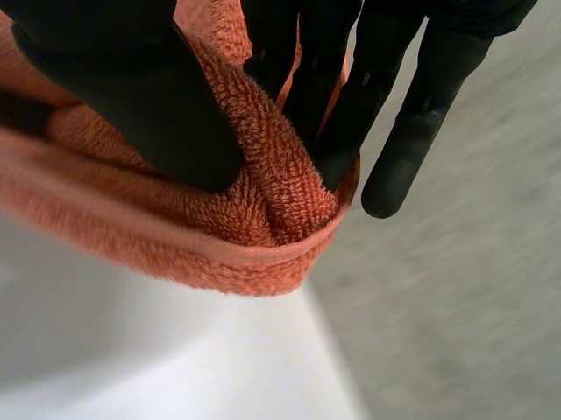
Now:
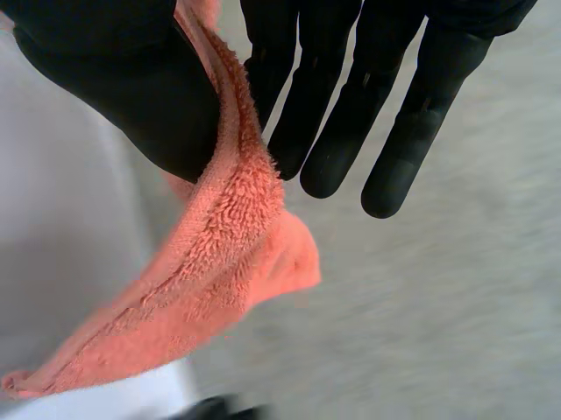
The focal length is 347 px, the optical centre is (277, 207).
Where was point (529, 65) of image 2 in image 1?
out of view
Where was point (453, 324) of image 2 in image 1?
out of view
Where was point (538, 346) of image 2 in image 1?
out of view
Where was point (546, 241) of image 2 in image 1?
out of view
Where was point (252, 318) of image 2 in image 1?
[431, 351]
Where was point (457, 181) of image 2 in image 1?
out of view
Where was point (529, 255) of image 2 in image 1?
out of view
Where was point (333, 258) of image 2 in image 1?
[514, 281]
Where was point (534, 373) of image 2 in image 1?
out of view
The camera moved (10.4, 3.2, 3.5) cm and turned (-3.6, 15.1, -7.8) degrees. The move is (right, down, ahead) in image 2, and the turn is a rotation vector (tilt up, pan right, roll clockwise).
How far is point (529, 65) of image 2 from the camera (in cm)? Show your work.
In image 1: out of view, so can't triangulate
Depth ≈ 55.0 cm
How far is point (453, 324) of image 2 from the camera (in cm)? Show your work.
In image 1: out of view, so can't triangulate
Depth ≈ 53.5 cm
